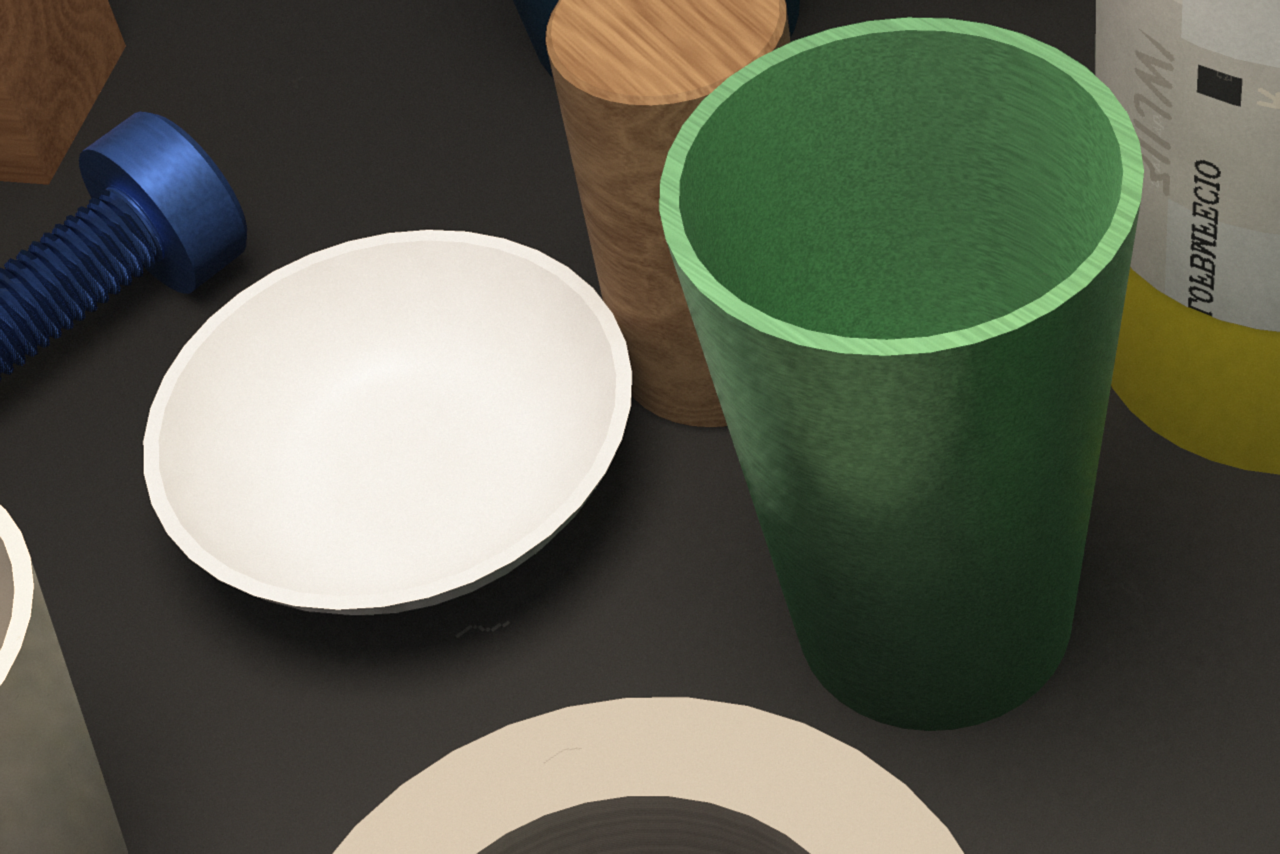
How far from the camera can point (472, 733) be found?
442 millimetres

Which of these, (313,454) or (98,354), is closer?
(313,454)

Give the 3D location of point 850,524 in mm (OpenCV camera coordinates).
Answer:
(33, 15, 377)

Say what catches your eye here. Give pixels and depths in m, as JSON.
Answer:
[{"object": "bowl", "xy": [388, 422], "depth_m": 0.490}]

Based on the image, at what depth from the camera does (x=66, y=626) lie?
47.2 cm

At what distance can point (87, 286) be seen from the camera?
50.5cm

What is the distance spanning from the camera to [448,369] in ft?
1.627

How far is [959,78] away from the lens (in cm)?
38.5

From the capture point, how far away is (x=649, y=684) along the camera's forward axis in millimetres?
444

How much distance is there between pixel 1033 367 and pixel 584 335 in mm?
147

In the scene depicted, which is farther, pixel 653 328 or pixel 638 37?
pixel 653 328

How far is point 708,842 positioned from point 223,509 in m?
0.139

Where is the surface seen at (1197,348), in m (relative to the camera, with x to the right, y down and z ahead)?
(0.102, -0.014, 0.439)

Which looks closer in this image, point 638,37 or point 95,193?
point 638,37

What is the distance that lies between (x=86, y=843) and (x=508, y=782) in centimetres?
7.9

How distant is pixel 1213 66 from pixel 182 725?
0.732ft

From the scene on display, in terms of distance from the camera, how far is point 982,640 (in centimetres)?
40.4

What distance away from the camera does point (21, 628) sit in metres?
0.366
